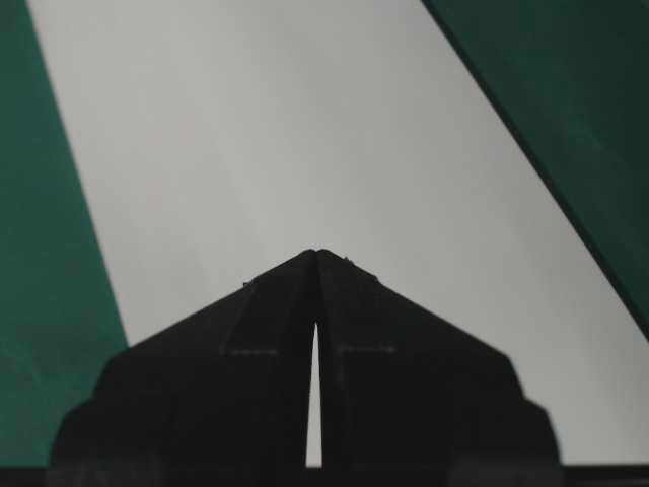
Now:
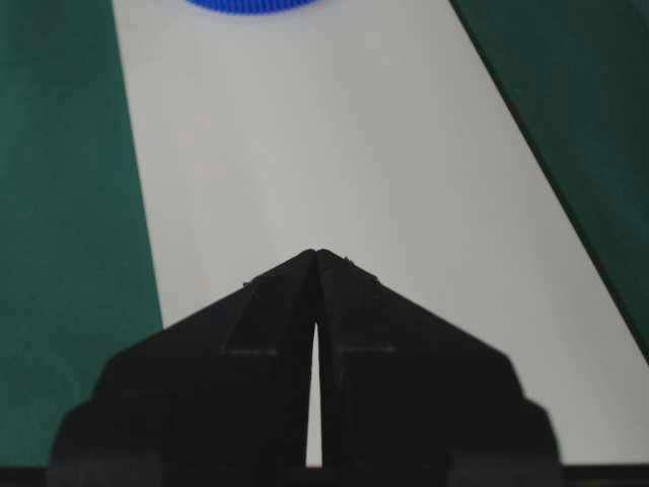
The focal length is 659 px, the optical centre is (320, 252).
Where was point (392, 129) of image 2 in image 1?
[329, 74]
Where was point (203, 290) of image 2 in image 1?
[154, 263]
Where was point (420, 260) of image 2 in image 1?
[370, 204]
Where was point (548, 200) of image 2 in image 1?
[493, 127]
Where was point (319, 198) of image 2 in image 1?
[262, 154]
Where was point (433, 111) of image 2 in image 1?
[368, 50]
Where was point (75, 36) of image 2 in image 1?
out of view
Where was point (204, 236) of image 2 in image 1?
[148, 208]
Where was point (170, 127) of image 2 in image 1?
[101, 99]
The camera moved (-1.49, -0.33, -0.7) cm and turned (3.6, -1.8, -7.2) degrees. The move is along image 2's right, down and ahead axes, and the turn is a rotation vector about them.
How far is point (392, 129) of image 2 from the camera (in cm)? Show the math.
Match in image 1: (329, 74)
Lens distortion: small
Without the rotation = (329, 74) rotated by (-3.6, 1.8, 7.2) degrees = (369, 121)
Shift in x = 369 - 392 = -23 px
Pixels from centre = 369 - 320 = 49 px
Depth = (focal length × move right - pixels from centre × move ahead) / shift = (659 × (-1.49) - 49 × (-0.7)) / (-23) = (-981.91 - (-34.3)) / (-23) = -947.61 / (-23) = 41.2 cm
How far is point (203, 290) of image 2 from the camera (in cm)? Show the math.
Match in image 1: (154, 263)
Lens distortion: small
Without the rotation = (154, 263) rotated by (-3.6, 1.8, 7.2) degrees = (173, 285)
Shift in x = 173 - 203 = -30 px
Pixels from centre = 173 - 320 = -147 px
Depth = (focal length × move right - pixels from centre × move ahead) / shift = (659 × (-1.49) - (-147) × (-0.7)) / (-30) = (-981.91 - 102.9) / (-30) = -1084.81 / (-30) = 36.2 cm
